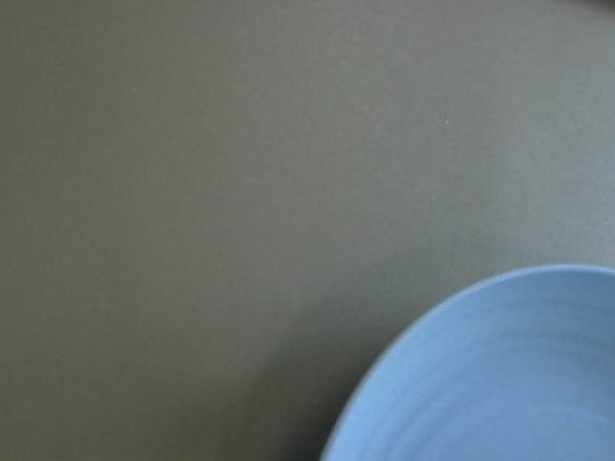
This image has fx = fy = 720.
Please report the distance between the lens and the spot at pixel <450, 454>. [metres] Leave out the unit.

0.240

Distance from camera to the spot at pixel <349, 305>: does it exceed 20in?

no

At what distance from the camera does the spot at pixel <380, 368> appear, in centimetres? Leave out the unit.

21.2

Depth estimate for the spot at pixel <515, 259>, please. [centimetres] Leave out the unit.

28.0

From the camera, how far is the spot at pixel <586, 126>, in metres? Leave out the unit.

0.313

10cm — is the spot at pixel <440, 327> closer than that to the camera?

no

